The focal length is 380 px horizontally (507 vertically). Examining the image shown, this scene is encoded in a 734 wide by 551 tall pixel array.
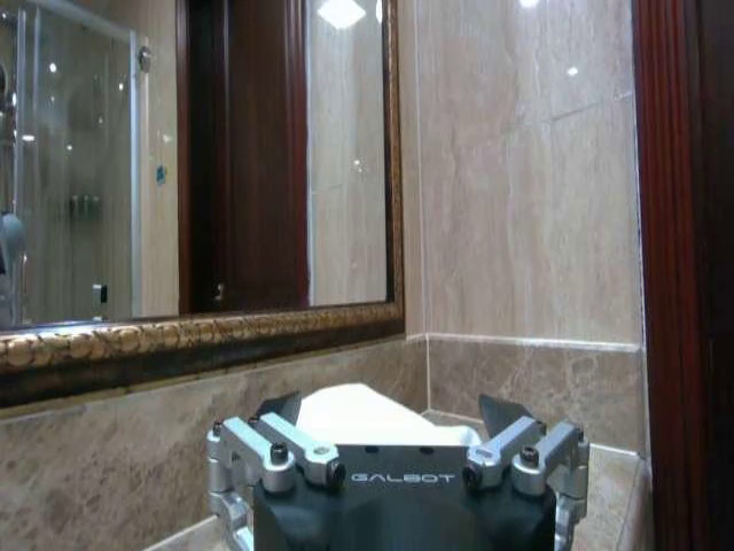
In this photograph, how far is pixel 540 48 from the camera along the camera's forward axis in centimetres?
66.3

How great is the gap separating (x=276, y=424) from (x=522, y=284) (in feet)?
2.00

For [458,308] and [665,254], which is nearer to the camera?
[665,254]

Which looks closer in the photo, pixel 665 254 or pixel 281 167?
pixel 665 254

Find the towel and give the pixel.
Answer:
(364, 414)

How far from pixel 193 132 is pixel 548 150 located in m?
1.38

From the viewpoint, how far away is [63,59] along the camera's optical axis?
180.8cm

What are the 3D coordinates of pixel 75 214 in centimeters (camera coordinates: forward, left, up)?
(188.2, 148.4, 25.7)

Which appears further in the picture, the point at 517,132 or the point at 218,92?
the point at 218,92

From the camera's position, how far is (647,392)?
0.53 m

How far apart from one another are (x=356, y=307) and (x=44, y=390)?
1.270 feet

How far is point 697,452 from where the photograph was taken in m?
0.49

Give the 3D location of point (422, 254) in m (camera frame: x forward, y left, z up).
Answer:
(0.797, -0.114, 0.044)

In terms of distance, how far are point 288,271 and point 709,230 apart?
98.2cm

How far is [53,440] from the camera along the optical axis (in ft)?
1.06

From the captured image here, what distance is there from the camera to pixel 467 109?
0.75 m

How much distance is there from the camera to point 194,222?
1.51 metres

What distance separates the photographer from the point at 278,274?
1.24m
